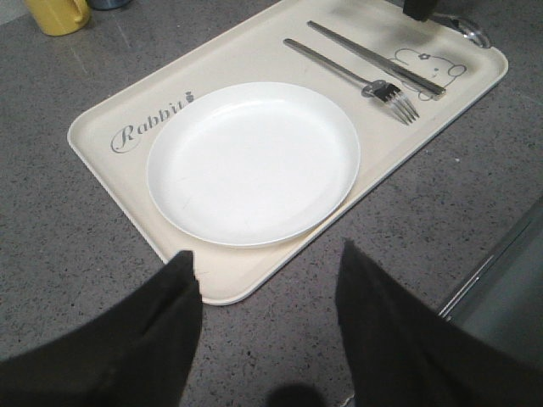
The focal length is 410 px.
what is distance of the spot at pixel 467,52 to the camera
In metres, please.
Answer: 0.432 metres, roughly.
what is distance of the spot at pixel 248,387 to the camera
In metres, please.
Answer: 0.264 metres, roughly.
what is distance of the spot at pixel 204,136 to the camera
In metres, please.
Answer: 0.399 metres, roughly.
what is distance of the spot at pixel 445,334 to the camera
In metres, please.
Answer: 0.077 metres, roughly.
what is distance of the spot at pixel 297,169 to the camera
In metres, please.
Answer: 0.362 metres, roughly.
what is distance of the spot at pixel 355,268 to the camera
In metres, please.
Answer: 0.109 metres, roughly.
